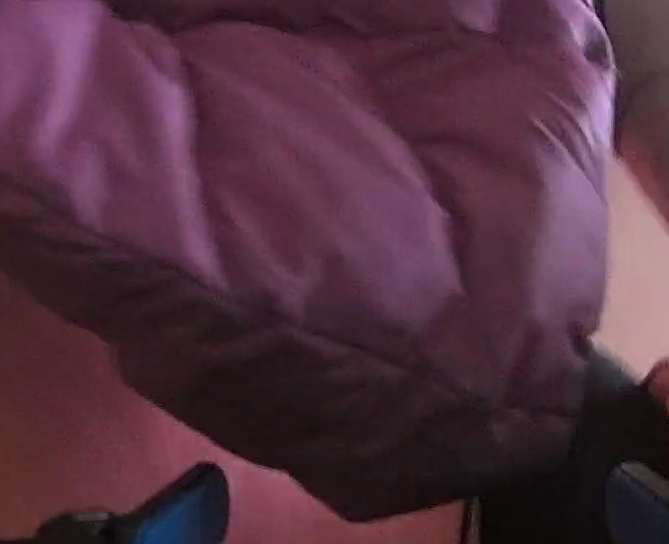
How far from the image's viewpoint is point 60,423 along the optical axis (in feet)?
0.562

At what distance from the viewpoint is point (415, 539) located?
0.833 ft

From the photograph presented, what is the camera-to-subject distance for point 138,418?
7.50 inches

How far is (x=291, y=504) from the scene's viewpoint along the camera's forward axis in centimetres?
21.7

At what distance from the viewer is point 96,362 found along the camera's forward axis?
188 millimetres
